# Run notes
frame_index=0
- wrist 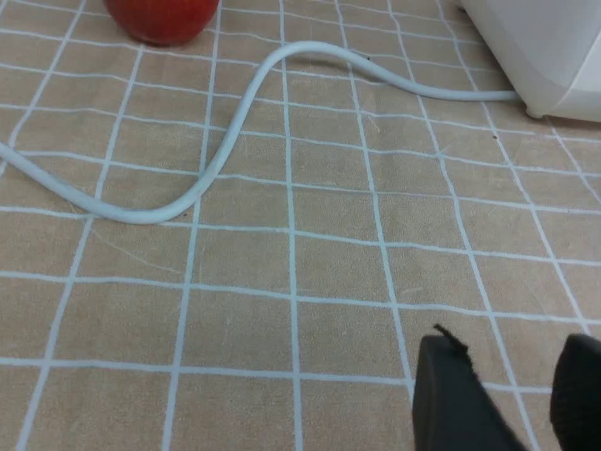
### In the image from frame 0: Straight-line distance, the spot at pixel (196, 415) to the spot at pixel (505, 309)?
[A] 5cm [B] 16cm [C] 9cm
[B] 16cm

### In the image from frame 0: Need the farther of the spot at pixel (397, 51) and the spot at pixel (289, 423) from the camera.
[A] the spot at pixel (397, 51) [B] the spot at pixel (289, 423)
[A] the spot at pixel (397, 51)

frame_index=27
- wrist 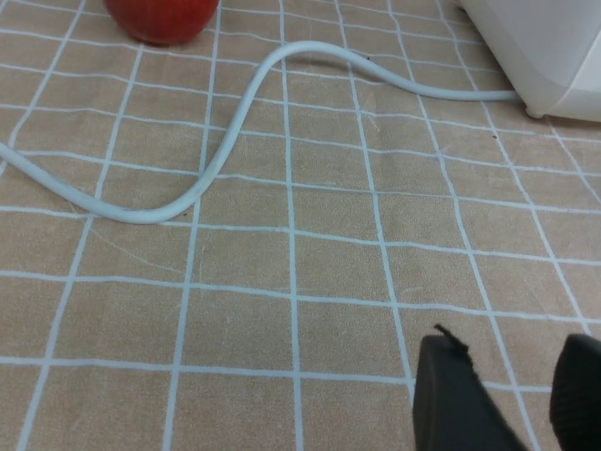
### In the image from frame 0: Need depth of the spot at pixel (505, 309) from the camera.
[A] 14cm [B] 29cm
[B] 29cm

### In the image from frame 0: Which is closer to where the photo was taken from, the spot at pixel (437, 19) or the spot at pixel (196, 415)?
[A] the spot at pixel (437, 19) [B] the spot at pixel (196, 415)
[B] the spot at pixel (196, 415)

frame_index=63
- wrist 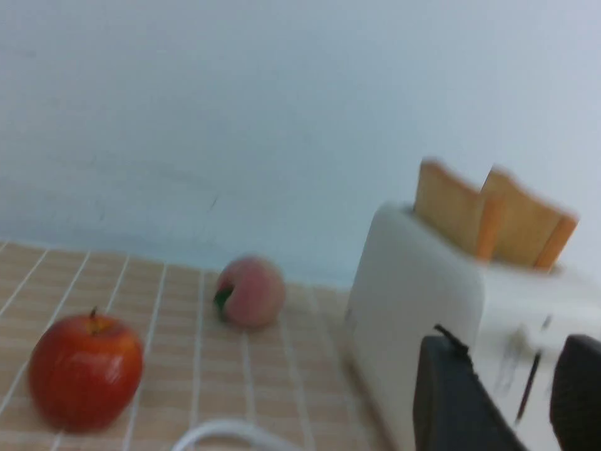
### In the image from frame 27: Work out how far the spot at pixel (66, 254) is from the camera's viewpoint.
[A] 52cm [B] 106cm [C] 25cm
[C] 25cm

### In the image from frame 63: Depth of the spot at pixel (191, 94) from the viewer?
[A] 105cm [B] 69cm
[B] 69cm

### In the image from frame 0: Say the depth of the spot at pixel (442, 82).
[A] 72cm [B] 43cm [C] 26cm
[B] 43cm

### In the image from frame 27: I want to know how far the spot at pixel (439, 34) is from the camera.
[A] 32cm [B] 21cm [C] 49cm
[C] 49cm

